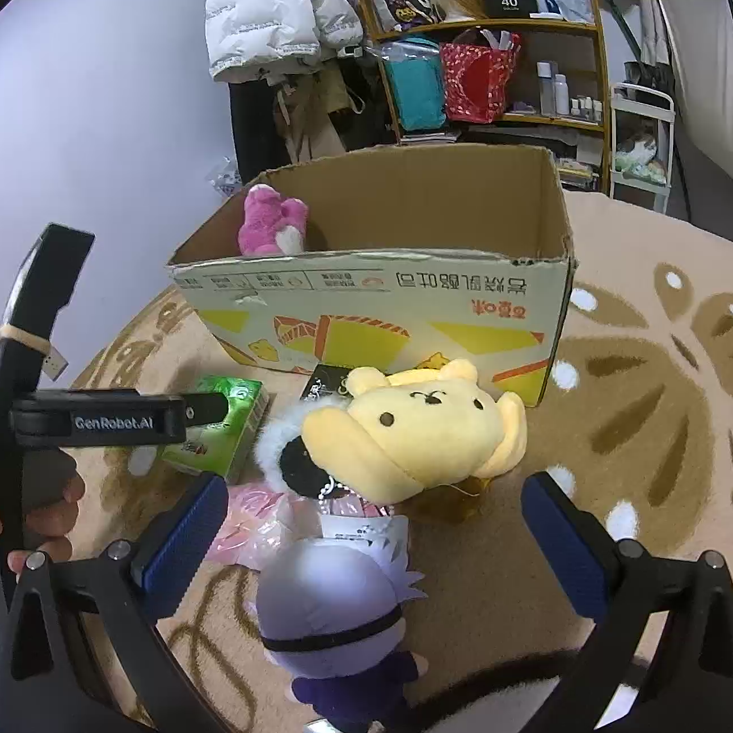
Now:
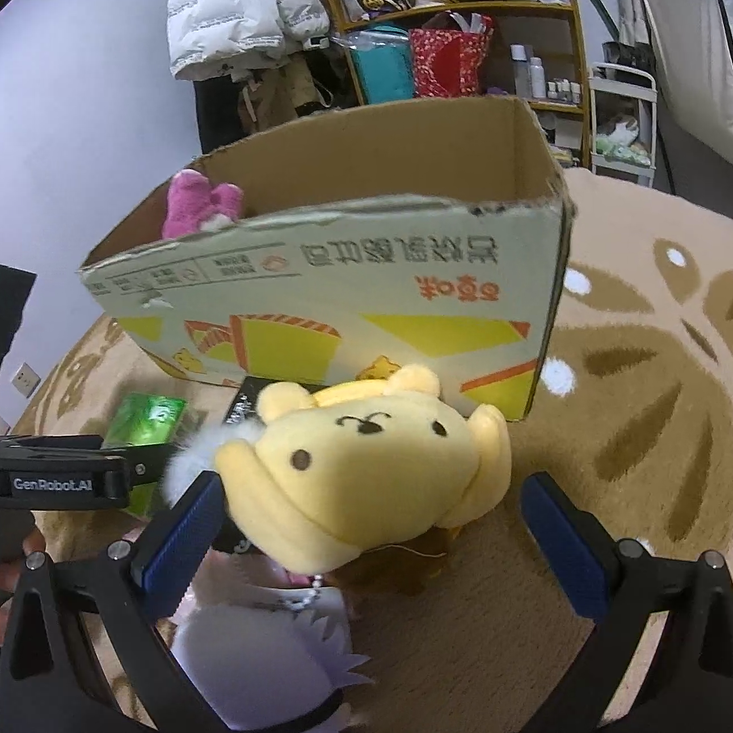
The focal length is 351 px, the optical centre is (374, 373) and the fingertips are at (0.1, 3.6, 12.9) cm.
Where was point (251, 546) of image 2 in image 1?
[335, 487]
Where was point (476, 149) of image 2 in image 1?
[509, 191]
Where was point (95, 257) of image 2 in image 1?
[181, 256]
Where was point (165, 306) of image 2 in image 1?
[259, 303]
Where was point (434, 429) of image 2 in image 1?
[475, 405]
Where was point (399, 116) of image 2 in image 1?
[447, 159]
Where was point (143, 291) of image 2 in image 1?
[241, 290]
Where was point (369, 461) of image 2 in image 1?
[433, 423]
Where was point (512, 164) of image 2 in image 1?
[536, 211]
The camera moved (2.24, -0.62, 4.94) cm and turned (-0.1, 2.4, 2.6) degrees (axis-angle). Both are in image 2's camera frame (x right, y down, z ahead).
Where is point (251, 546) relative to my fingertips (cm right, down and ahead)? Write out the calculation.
In image 1: (335, 487)
Lens distortion: too large to triangulate
Depth ~ 11.1 cm
Right of the camera ~ -4.5 cm
Down from the camera ~ 6.3 cm
From the fingertips = (right, down, depth) - fingertips = (-4.5, 6.3, 11.1) - (0.1, 3.6, 12.9) = (-4.6, 2.7, -1.8) cm
Would closing now pinch that exact spot? no
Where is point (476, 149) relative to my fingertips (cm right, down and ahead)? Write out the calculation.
In image 1: (509, 191)
Lens distortion: too large to triangulate
Depth ~ 17.4 cm
Right of the camera ~ 6.2 cm
Down from the camera ~ -13.6 cm
From the fingertips = (right, down, depth) - fingertips = (6.2, -13.6, 17.4) - (0.1, 3.6, 12.9) = (6.1, -17.2, 4.5) cm
Would closing now pinch that exact spot? no
